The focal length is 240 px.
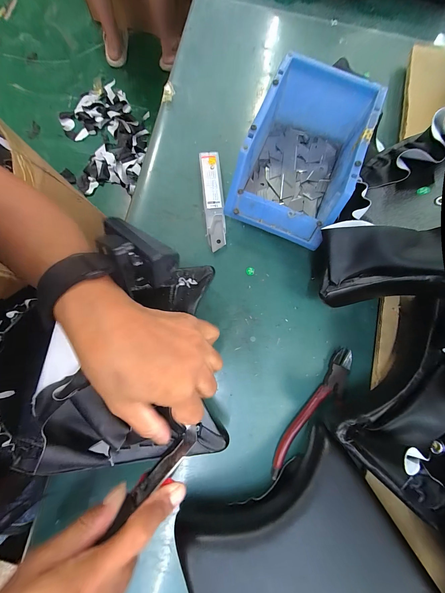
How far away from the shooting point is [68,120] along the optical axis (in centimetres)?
109.0

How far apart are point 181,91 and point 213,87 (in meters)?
0.048

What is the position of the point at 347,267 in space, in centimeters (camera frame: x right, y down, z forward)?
(12.1, -2.8, 22.9)

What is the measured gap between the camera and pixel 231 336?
275 mm

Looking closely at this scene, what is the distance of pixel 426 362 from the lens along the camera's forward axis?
21.7cm

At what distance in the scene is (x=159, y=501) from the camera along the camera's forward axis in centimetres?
16.7

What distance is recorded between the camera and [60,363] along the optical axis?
0.648ft

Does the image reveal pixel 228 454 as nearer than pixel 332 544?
No

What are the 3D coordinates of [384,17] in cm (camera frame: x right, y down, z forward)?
(25.6, -44.1, 37.4)

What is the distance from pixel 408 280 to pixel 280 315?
0.125 m

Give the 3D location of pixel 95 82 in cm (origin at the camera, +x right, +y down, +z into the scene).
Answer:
(-61.1, -103.0, 114.0)

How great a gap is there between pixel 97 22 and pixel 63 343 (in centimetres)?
166.8

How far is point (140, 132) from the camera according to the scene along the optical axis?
1.096 meters

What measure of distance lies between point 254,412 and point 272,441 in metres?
0.035

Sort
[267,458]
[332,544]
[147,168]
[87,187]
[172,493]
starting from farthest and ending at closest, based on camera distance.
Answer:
[87,187] → [147,168] → [267,458] → [332,544] → [172,493]

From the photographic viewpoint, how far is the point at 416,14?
37.5 centimetres

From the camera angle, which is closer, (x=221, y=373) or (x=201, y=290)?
(x=201, y=290)

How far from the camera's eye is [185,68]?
33.6 centimetres

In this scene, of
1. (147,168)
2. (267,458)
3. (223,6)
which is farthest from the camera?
(223,6)

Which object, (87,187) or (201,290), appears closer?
(201,290)

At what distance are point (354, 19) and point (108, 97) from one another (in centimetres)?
117.7

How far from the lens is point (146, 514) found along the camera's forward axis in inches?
6.18

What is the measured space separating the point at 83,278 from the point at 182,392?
104 mm
